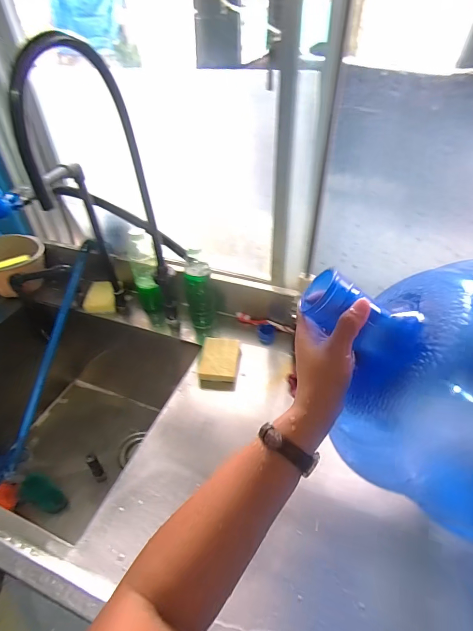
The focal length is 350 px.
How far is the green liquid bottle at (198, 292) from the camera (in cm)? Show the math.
Edges: (192, 249), (203, 335)
Actual size ~ 19.8 cm
Apparent size = sqrt((203 - 192)**2 + (335 - 249)**2) = 87 px
Depth = focal length * actual size / apparent size = 350 * 19.8 / 87 = 79.7 cm
